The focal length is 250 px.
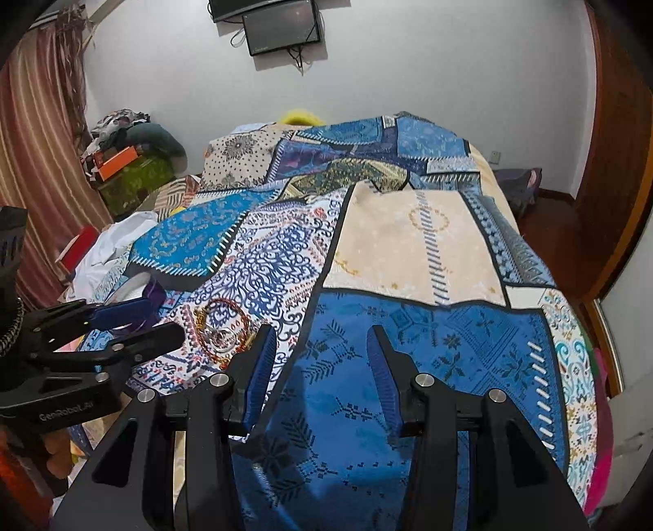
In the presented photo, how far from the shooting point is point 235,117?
1.332 m

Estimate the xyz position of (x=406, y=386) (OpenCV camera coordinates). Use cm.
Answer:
(2.9, 3.9, 7.4)

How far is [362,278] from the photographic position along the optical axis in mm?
216

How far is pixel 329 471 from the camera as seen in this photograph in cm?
9.2

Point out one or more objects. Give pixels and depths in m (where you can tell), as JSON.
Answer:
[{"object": "dark screen", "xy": [282, 27]}, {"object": "bedspread", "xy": [408, 326], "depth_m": 0.172}, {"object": "jewelry", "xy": [222, 331], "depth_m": 0.190}]

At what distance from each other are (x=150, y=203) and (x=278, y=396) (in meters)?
1.275

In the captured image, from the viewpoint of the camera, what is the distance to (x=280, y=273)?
9.00 inches

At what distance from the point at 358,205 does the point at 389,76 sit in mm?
1277

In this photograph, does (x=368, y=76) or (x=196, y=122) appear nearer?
(x=368, y=76)

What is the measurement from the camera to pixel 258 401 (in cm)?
8.0

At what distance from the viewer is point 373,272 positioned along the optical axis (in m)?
0.226

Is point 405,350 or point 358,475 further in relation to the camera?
point 405,350

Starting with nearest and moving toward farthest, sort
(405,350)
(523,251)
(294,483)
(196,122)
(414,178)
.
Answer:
1. (294,483)
2. (405,350)
3. (523,251)
4. (414,178)
5. (196,122)

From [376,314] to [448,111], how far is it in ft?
4.968

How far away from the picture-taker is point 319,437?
0.354ft

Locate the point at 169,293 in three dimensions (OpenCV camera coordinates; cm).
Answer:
(-19.8, 3.1, 29.5)

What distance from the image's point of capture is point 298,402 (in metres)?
0.125

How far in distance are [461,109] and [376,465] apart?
163.7 centimetres
